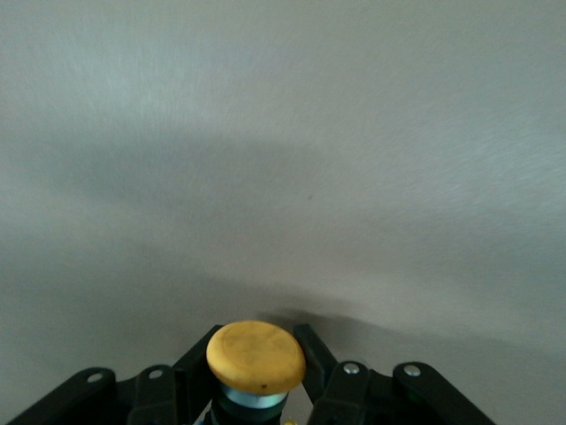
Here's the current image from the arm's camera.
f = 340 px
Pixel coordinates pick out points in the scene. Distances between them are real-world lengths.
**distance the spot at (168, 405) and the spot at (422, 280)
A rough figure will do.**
120 mm

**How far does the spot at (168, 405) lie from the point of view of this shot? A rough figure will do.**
90 mm

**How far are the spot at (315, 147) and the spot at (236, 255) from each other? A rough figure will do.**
62 mm

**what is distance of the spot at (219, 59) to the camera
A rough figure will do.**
148 mm

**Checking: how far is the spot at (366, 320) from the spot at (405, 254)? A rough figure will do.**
38 mm

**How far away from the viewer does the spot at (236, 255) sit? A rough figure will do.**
162 mm

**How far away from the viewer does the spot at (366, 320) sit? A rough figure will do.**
166 mm

